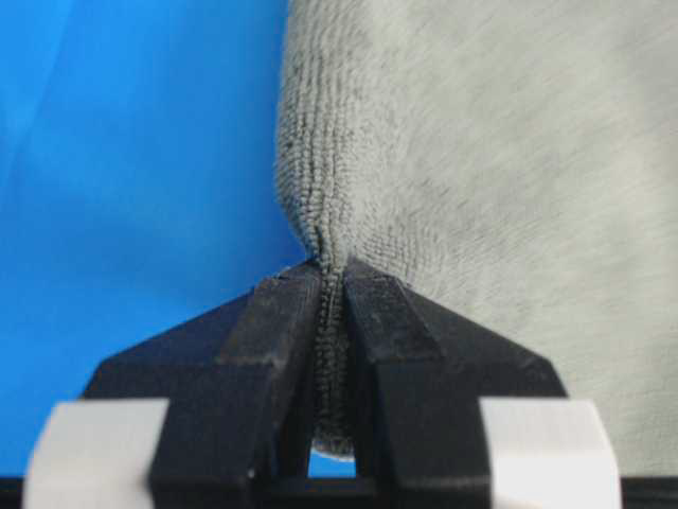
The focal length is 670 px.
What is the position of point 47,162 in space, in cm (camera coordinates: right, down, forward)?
(-10.6, -3.3, 25.4)

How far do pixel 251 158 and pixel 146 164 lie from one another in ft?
0.131

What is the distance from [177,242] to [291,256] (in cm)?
4.4

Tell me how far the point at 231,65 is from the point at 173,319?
98mm

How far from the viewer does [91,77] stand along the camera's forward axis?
25.2 centimetres

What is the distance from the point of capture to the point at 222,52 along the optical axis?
0.250 metres

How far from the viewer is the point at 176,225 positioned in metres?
0.256

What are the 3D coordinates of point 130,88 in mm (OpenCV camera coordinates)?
(-73, -61, 252)

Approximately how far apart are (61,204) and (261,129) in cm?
8.1

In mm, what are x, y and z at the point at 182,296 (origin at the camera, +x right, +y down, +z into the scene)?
(-54, 17, 255)

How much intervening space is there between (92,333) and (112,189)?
0.181ft

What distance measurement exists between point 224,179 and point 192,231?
23 mm

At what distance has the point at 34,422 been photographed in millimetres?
254

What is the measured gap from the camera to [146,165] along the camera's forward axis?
0.254 meters

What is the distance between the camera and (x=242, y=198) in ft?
0.834

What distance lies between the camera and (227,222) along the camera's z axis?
0.835ft

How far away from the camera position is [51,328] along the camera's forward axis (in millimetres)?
254

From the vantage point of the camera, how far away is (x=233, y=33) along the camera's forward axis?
0.250 metres
